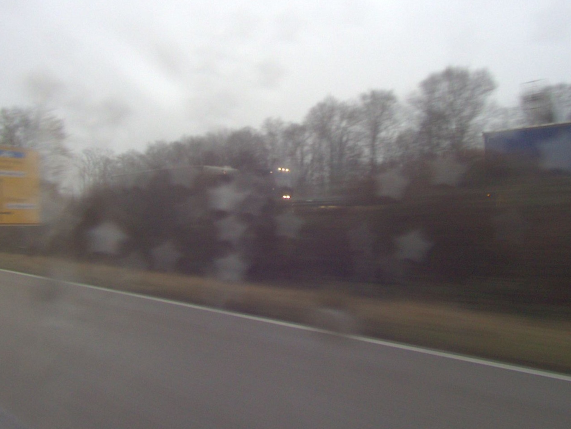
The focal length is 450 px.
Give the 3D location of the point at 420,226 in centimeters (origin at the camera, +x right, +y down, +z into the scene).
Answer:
(317, 28, 1086)

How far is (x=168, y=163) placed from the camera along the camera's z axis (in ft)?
60.6

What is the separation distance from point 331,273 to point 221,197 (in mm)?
4733

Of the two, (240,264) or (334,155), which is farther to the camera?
(334,155)

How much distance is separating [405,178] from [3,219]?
1937 centimetres

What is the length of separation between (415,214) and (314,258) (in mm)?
2849

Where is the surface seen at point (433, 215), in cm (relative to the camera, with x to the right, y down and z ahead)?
(349, 2, 1088)

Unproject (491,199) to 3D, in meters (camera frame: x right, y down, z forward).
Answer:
(4.44, -0.31, 10.02)

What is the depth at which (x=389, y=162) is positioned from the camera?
12.1 metres

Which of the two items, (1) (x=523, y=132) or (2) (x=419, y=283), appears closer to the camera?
(2) (x=419, y=283)

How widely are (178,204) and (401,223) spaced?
8.71m

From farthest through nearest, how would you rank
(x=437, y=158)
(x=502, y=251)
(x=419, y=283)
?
(x=437, y=158) > (x=419, y=283) > (x=502, y=251)

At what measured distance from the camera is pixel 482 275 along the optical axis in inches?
392

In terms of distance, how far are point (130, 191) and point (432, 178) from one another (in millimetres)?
12722

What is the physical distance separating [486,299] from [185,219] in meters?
10.6

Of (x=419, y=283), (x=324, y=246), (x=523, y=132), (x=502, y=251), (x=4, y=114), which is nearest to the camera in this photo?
(x=502, y=251)

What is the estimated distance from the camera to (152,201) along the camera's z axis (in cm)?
1818

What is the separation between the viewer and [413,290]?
1018 centimetres

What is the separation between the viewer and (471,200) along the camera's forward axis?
1027cm

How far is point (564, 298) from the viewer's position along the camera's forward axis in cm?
874

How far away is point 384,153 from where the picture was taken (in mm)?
11812

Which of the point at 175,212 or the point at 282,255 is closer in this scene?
the point at 282,255

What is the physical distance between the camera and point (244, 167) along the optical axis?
1593cm
